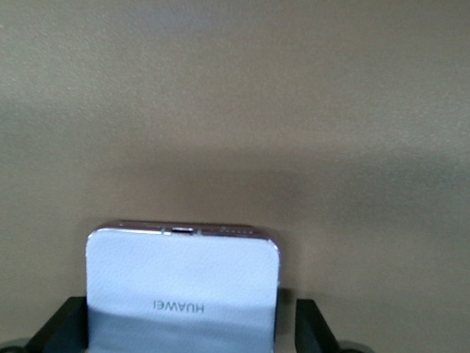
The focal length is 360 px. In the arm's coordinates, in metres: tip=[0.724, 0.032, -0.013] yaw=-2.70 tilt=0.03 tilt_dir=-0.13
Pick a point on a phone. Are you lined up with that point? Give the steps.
Phone: at (181, 296)
Spot straight below the gripper: (195, 308)
Error right in the picture ≈ -0.003 m
Error up in the picture ≈ 0.016 m
Picture right, in the arm's axes = (cos(yaw), sin(yaw)) = (cos(-2.70), sin(-2.70)) = (-0.904, -0.427)
Picture up, in the arm's axes = (-sin(yaw), cos(yaw)) = (0.427, -0.904)
Move = error right · picture right + error up · picture up = -0.003 · (-0.904, -0.427) + 0.016 · (0.427, -0.904) = (0.010, -0.013) m
New position = tip + move = (0.724, 0.032) + (0.010, -0.013) = (0.734, 0.019) m
Distance to move = √(0.010² + (-0.013)²) = 0.016 m
Lined up (within 0.02 m)? 0.016 < 0.02, so yes
